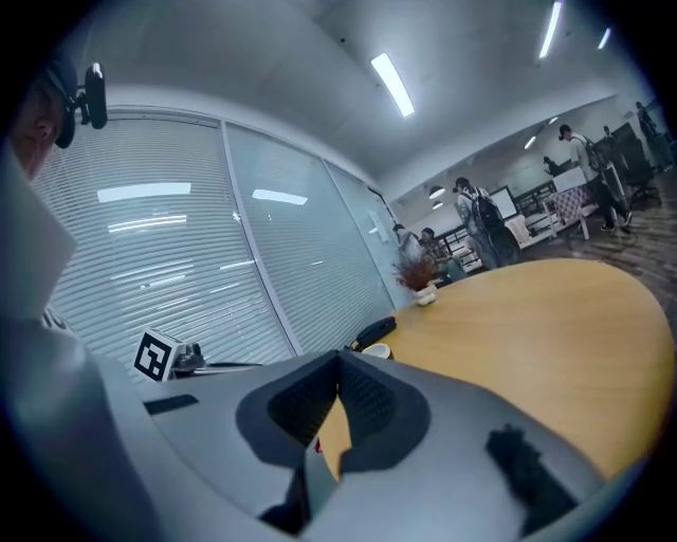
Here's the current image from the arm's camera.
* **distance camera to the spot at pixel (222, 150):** 67.2 centimeters.
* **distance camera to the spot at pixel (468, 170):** 302.1 centimeters.
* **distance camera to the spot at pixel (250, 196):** 72.9 centimeters.
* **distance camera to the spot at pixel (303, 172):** 120.5 centimeters.
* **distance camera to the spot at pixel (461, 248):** 277.6 centimeters.
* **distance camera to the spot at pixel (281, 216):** 85.4 centimeters.
